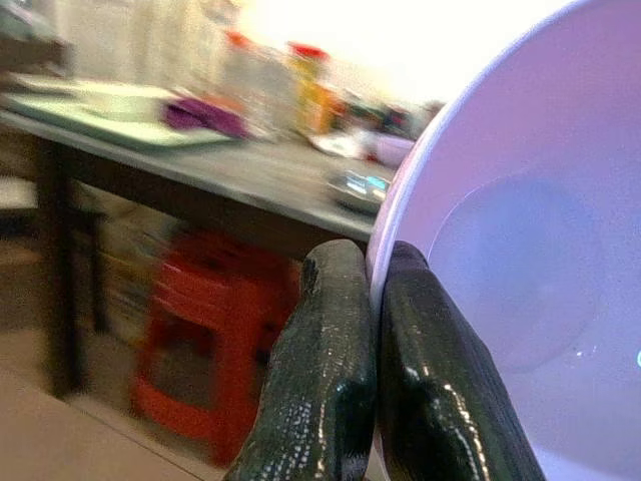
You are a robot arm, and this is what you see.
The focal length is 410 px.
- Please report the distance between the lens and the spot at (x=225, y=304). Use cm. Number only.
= 88.0
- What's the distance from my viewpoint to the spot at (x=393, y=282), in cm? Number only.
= 7.3
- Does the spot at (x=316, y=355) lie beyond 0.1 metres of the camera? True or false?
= false
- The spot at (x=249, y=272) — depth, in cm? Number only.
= 92.3
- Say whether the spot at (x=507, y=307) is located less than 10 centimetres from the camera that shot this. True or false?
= false
